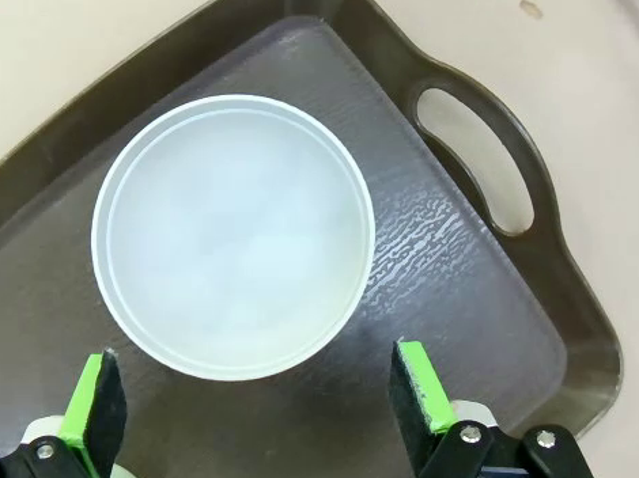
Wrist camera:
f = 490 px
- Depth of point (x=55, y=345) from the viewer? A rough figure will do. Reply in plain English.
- About 24 cm from the camera.
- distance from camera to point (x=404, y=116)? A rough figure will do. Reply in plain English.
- Estimated at 25 cm.
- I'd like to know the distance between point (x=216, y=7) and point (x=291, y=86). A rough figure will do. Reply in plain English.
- Best guess: 6 cm.
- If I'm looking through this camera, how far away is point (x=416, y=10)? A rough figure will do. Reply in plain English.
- 26 cm, roughly.
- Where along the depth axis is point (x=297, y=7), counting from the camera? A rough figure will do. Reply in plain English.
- Approximately 25 cm.
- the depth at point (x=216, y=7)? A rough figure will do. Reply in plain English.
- I'd say 23 cm.
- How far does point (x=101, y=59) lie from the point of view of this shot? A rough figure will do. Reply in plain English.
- Around 25 cm.
